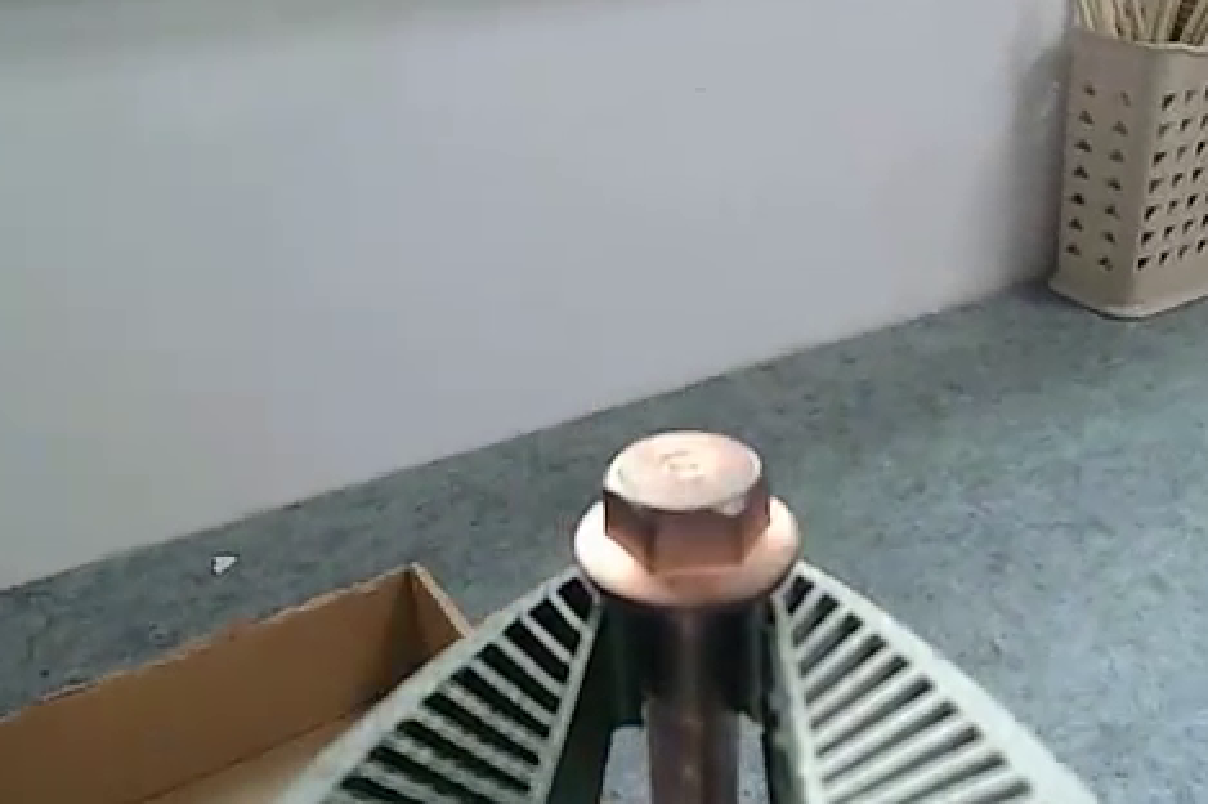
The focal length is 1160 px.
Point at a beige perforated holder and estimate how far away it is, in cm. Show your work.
Location: (1180, 135)
Opposite edges: (1177, 305), (1198, 51)
Apparent span = sqrt((1198 - 1177)^2 + (305 - 51)^2) = 255 px
True span: about 14.9 cm
Distance from the camera = focal length * true span / apparent span = 1160 * 14.9 / 255 = 67.8 cm
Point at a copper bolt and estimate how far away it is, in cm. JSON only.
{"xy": [688, 539], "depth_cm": 11.3}
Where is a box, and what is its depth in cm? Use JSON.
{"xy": [104, 789], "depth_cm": 36.5}
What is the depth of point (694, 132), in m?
0.56
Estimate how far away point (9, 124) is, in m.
0.41
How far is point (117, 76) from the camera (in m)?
0.42
